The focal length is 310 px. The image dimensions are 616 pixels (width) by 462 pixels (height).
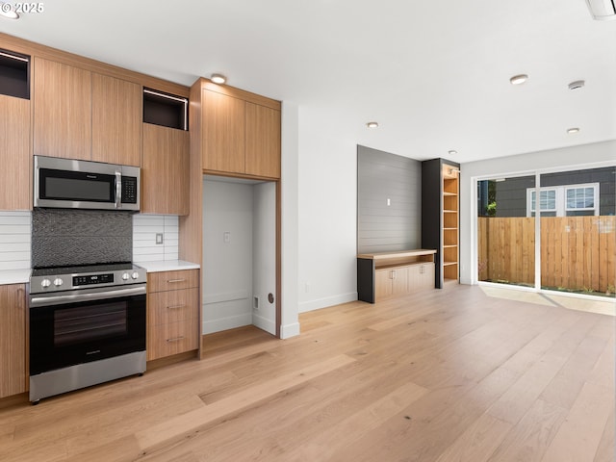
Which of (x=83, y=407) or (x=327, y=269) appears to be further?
(x=327, y=269)

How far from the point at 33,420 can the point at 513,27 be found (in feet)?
14.0

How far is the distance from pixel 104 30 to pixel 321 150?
311 cm

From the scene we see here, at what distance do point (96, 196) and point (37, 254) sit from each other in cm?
69

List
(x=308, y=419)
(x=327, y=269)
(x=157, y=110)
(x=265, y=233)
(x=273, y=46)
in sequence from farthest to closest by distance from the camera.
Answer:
1. (x=327, y=269)
2. (x=265, y=233)
3. (x=157, y=110)
4. (x=273, y=46)
5. (x=308, y=419)

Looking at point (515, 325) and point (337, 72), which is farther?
point (515, 325)

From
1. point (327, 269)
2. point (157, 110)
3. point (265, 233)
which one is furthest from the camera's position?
point (327, 269)

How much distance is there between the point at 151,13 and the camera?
2.11 metres

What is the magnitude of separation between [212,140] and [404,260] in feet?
15.3

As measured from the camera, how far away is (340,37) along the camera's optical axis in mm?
2359

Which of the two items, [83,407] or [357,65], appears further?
[357,65]

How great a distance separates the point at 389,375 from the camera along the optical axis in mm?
2641

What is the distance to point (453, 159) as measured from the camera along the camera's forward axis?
21.4ft

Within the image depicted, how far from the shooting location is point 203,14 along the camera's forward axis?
2123 millimetres

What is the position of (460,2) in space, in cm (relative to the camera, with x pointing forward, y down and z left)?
(199, -146, -97)

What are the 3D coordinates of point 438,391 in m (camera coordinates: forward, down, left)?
(2.39, 1.23, -1.00)

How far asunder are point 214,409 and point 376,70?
308 cm

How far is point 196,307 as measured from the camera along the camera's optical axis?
2992 mm

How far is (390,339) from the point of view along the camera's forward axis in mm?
3502

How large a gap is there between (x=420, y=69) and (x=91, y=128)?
2934mm

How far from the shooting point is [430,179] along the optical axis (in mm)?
6621

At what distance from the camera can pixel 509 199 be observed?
6316 millimetres

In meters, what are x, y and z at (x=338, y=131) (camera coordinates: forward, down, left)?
(4.66, -1.49, -0.45)
